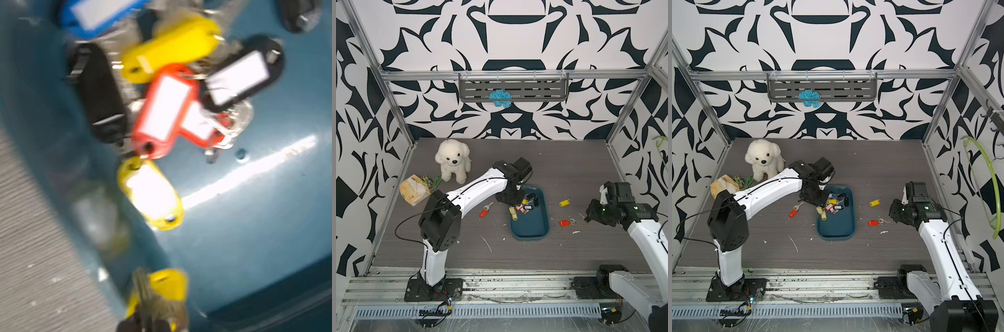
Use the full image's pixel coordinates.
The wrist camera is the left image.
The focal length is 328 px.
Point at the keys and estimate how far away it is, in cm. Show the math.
Pixel: (167, 49)
Endpoints: (124, 75), (216, 25)
Apparent size = √((216 - 124)² + (75 - 25)²) = 105 px
Actual size ≈ 4.7 cm
Depth = focal length · actual size / apparent size = 328 · 4.7 / 105 = 14.7 cm
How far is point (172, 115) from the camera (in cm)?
15.9
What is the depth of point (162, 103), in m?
0.157
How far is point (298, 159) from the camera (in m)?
0.187
